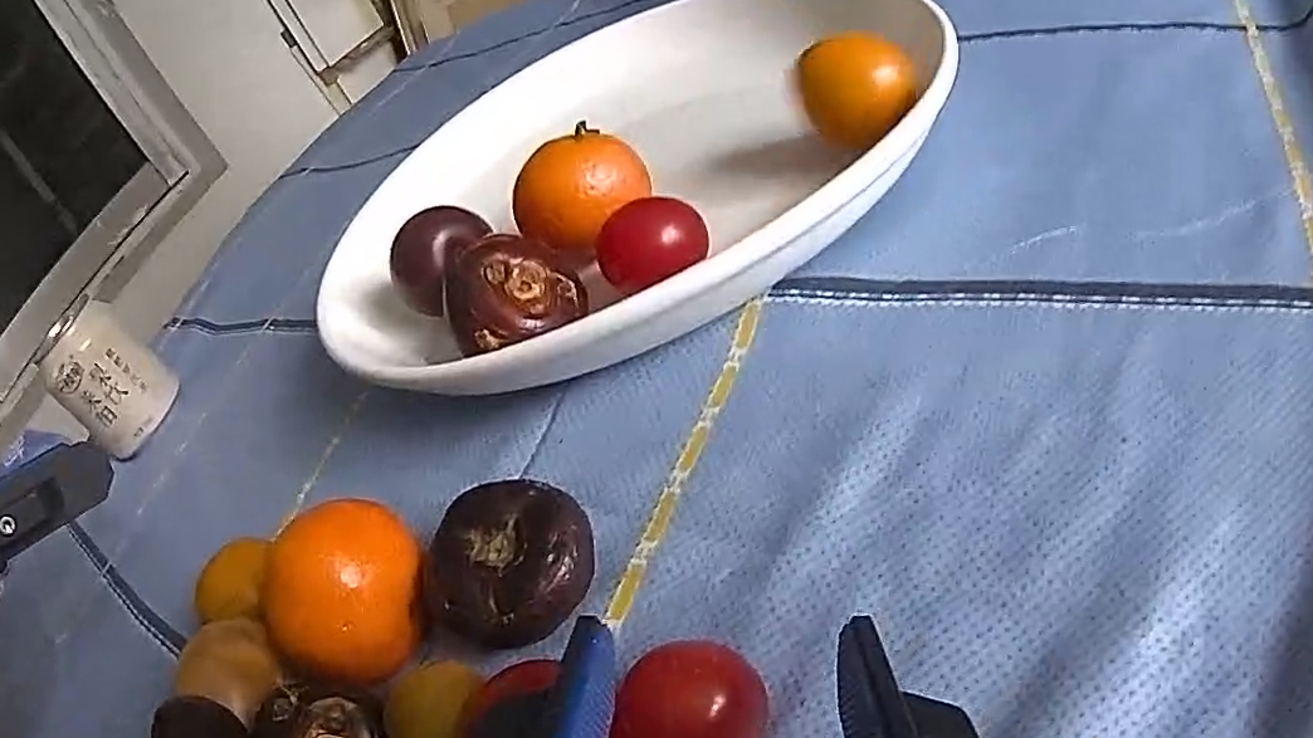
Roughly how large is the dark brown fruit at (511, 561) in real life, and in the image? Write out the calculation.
Real size ~ 4.1 cm
Endpoints: (478, 641), (544, 482)
Size in the image = sqrt((544 - 478)**2 + (641 - 482)**2) = 172 px
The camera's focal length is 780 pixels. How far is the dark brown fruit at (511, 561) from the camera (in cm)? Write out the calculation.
Depth = focal length * real size / size in the image = 780 * 4.1 / 172 = 18.6 cm
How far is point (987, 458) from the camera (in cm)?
16.4
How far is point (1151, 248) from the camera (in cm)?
18.2
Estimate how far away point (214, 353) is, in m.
0.397
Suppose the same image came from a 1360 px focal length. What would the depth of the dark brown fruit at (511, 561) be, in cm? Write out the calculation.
Depth = focal length * real size / size in the image = 1360 * 4.1 / 172 = 32.4 cm
